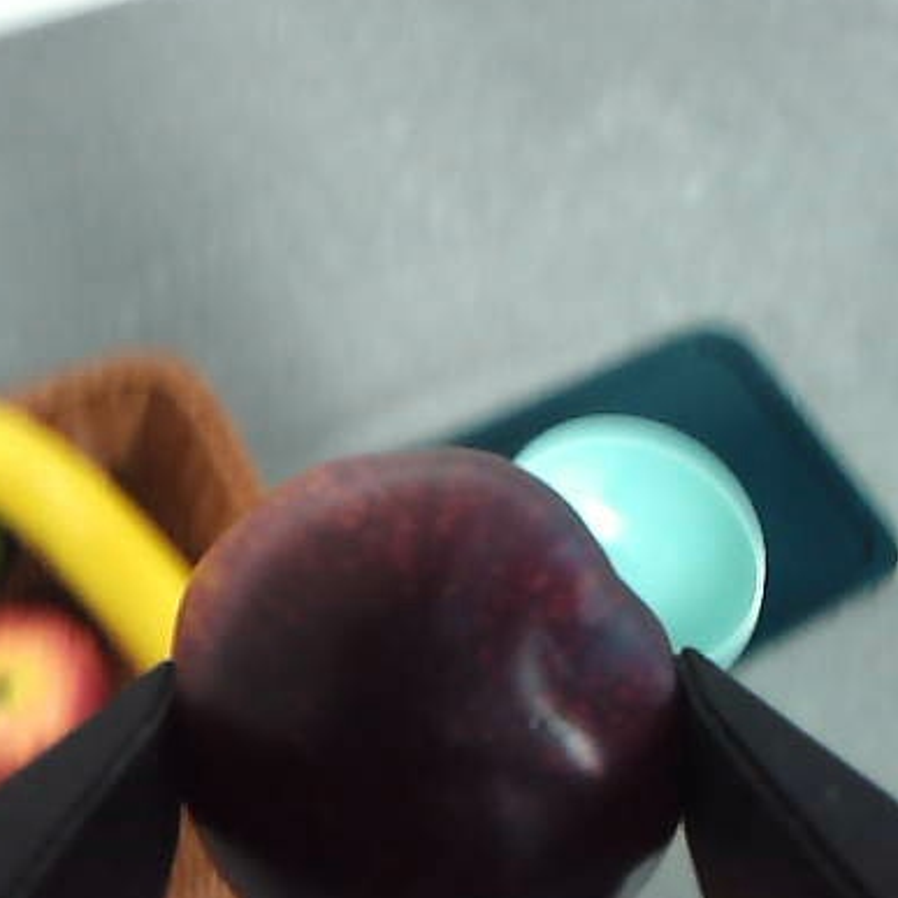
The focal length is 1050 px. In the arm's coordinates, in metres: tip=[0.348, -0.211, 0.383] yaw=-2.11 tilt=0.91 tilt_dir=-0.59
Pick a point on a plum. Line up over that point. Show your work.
Plum: at (423, 806)
Spot straight below the gripper: (443, 686)
Offset right in the picture: about -0.004 m
Offset up in the picture: about -0.019 m
Picture right, in the arm's axes = (cos(yaw), sin(yaw)) = (cos(-2.11), sin(-2.11)) = (-0.513, -0.858)
Picture up, in the arm's axes = (-sin(yaw), cos(yaw)) = (0.858, -0.513)
Move = offset right * picture right + offset up * picture up = -0.004 * (-0.513, -0.858) + (-0.019) * (0.858, -0.513) = (-0.014, 0.013) m
Goal = tip + move = (0.348, -0.211) + (-0.014, 0.013) = (0.334, -0.198) m
Length of the move = sqrt((-0.014)^2 + 0.013^2) = 0.019 m
Lined up already (within 0.02 m)? 0.019 < 0.02, so yes
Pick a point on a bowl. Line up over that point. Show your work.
Bowl: at (660, 523)
Spot straight below the gripper: (443, 686)
Offset right in the picture: about 0.125 m
Offset up in the picture: about 0.183 m
Picture right, in the arm's axes = (cos(yaw), sin(yaw)) = (cos(-2.11), sin(-2.11)) = (-0.513, -0.858)
Picture up, in the arm's axes = (-sin(yaw), cos(yaw)) = (0.858, -0.513)
Move = offset right * picture right + offset up * picture up = 0.125 * (-0.513, -0.858) + 0.183 * (0.858, -0.513) = (0.093, -0.201) m
Goal = tip + move = (0.348, -0.211) + (0.093, -0.201) = (0.441, -0.412) m
Length of the move = sqrt(0.093^2 + (-0.201)^2) = 0.221 m
Lined up already (within 0.02 m)? 0.221 >= 0.02, so no
